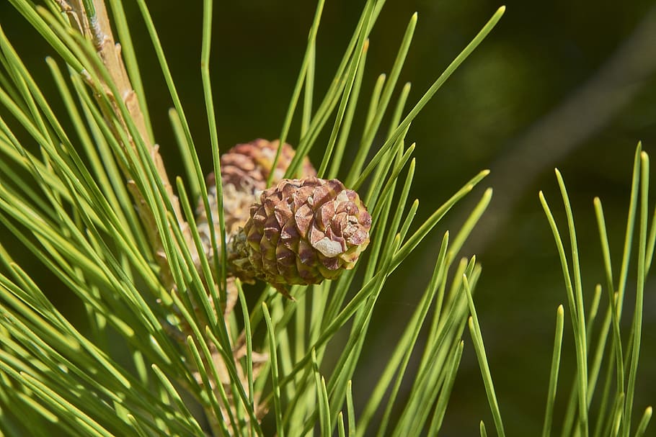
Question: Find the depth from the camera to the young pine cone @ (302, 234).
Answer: 6.4 inches.

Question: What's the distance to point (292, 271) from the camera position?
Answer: 6.5 inches.

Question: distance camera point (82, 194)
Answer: 6.4 inches.

